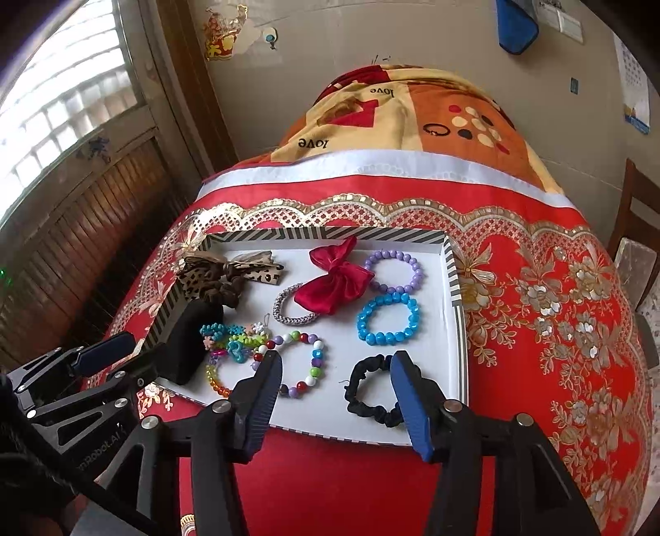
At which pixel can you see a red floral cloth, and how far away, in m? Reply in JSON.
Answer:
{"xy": [536, 309], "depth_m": 0.222}

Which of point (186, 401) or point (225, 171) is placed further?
point (225, 171)

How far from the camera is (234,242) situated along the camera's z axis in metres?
0.34

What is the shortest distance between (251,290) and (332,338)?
12.4 centimetres

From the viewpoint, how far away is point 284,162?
1.278 feet

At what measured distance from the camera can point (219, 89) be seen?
0.52 metres

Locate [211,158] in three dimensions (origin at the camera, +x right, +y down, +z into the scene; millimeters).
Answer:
(-359, -401, 624)

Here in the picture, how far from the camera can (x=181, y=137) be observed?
0.51 m

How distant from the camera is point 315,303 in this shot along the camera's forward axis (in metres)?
0.25

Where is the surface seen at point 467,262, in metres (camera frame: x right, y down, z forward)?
(0.166, -0.037, 0.279)

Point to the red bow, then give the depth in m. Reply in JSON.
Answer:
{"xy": [334, 280], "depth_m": 0.265}

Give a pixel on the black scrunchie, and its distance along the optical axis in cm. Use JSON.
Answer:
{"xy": [373, 392], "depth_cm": 20.4}

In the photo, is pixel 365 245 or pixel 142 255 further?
pixel 142 255

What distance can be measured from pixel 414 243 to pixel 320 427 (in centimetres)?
22.3

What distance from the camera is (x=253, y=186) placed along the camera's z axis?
15.15 inches

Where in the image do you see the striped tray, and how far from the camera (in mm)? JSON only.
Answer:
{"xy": [454, 272], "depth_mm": 231}

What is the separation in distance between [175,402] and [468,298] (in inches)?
13.43

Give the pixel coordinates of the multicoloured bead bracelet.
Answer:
(303, 367)

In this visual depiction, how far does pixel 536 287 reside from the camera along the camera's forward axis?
23.9 centimetres

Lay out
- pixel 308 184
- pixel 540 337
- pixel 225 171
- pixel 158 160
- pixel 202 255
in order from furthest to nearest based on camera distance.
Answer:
pixel 158 160 → pixel 225 171 → pixel 308 184 → pixel 202 255 → pixel 540 337

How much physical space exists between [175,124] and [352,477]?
2.652 feet

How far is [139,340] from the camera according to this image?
28.5 cm
